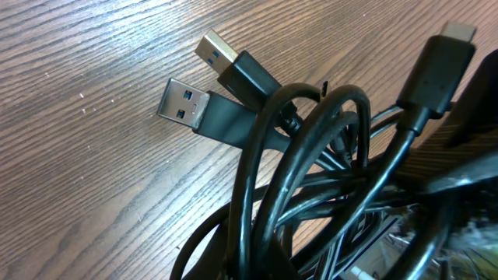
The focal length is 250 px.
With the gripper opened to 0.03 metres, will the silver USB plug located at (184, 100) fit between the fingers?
Yes.

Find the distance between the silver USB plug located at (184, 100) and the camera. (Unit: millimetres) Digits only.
74

